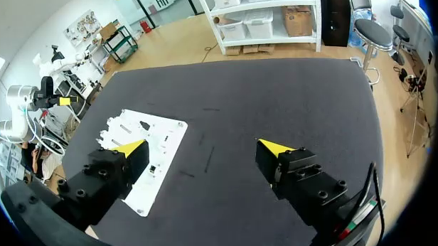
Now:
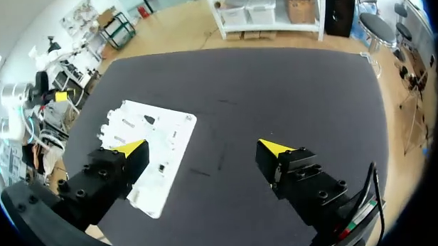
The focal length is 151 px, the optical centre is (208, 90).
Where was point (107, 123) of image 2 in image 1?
[106, 129]
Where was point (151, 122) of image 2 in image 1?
[147, 128]
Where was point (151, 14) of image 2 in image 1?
[154, 29]
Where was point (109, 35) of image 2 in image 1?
[112, 48]
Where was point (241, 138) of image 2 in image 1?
[227, 142]
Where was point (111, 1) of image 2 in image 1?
[114, 14]
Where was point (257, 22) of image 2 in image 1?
[255, 36]
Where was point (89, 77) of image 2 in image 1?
[91, 88]
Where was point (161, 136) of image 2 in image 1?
[154, 141]
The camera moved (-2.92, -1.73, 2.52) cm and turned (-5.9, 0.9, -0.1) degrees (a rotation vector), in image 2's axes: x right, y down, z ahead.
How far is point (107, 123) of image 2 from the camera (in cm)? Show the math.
In image 1: (106, 129)
Lens distortion: too large to triangulate
Depth ≈ 45.5 cm
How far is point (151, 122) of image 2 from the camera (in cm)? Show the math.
In image 1: (147, 128)
Lens distortion: too large to triangulate
Depth ≈ 36.7 cm
